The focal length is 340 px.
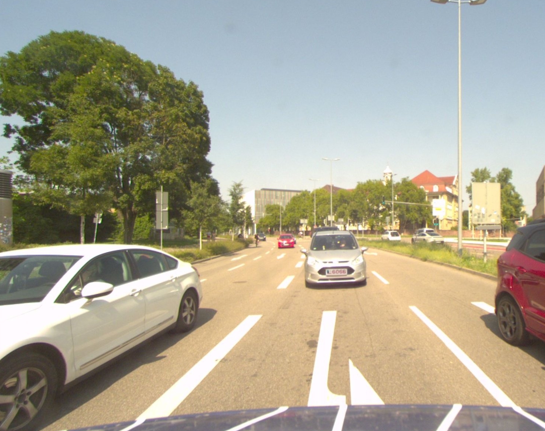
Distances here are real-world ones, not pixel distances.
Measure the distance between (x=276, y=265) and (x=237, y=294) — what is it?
8250 millimetres

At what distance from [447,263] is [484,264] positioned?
139cm

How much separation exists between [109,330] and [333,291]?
6017mm

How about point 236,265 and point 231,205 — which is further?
point 231,205

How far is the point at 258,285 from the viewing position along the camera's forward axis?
11073mm

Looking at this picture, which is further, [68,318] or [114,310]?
[114,310]

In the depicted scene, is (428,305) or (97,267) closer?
(97,267)

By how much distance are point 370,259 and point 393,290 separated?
979 centimetres

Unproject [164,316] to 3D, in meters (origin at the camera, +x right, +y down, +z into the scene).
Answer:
(-1.41, 1.40, 4.99)

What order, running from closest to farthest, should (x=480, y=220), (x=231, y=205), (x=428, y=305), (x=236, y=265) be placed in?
(x=428, y=305)
(x=480, y=220)
(x=236, y=265)
(x=231, y=205)

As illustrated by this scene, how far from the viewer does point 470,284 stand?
345 inches

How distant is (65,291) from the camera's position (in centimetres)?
426

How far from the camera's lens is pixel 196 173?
117 ft

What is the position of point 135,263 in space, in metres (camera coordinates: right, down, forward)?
(-1.76, 0.66, 5.00)

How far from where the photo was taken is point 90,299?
13.5 feet

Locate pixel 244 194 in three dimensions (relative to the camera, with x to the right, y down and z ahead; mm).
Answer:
(-2390, -2057, 36066)

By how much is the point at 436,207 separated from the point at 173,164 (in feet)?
112

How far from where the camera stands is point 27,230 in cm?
3519

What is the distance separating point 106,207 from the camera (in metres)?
13.2

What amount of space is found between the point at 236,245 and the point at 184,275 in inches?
1029

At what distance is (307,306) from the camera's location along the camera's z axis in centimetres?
752

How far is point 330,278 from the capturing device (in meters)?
8.54

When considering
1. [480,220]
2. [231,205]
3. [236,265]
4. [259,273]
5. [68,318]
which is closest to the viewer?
[68,318]
